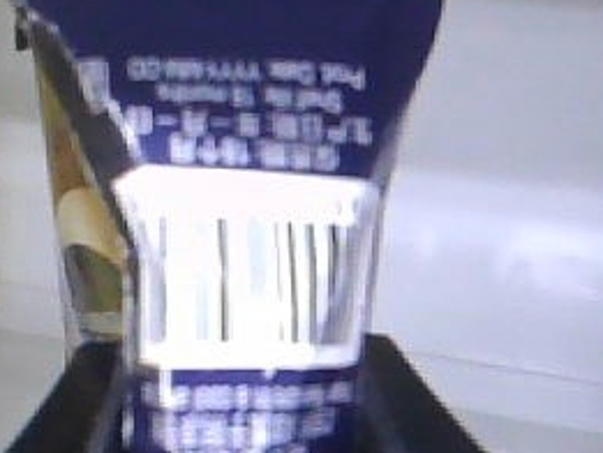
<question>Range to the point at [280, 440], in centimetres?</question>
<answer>9 centimetres</answer>
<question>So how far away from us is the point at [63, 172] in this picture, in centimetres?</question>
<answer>10 centimetres</answer>
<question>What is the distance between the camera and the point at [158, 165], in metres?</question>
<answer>0.09 metres</answer>
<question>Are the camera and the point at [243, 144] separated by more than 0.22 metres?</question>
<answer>no</answer>
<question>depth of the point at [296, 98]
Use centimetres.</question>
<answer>9 centimetres</answer>
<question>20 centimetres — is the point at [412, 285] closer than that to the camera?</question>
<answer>no</answer>
